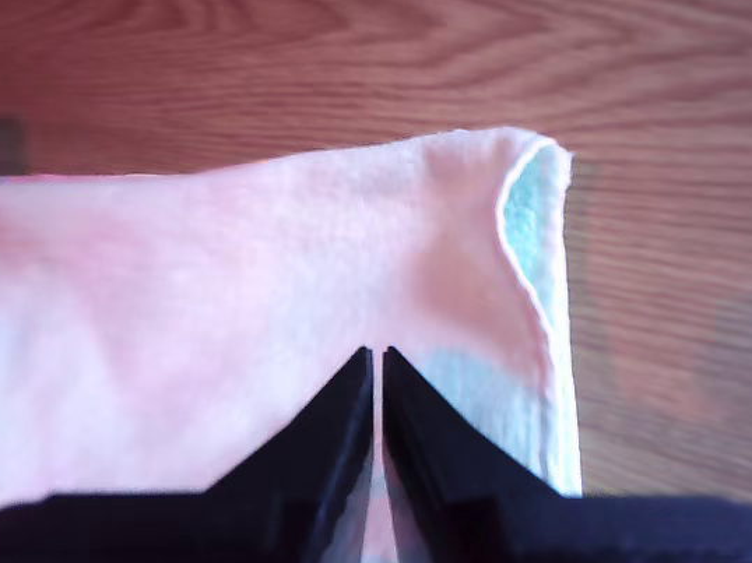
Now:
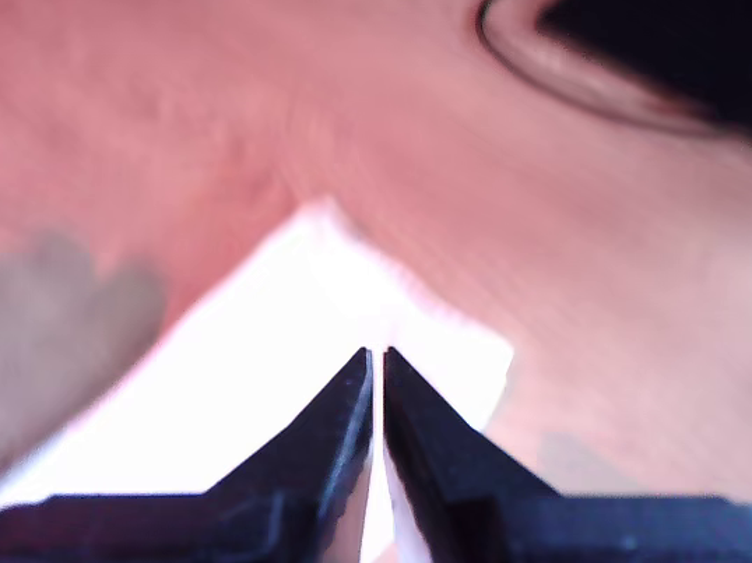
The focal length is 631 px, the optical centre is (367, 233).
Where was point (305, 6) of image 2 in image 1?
out of view
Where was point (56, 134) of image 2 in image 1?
out of view
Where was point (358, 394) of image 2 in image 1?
on the gripper
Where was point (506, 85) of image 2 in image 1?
out of view
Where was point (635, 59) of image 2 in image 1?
out of view
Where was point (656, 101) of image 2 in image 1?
out of view
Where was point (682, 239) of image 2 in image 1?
out of view
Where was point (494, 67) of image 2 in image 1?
out of view
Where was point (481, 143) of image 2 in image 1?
out of view
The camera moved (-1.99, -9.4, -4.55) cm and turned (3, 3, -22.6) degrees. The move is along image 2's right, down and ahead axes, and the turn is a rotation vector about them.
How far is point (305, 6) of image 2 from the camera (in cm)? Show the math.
Match in image 1: out of view, so can't triangulate
Estimated depth: about 37.8 cm
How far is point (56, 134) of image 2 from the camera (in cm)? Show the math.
Match in image 1: out of view, so can't triangulate
Estimated depth: about 35.3 cm
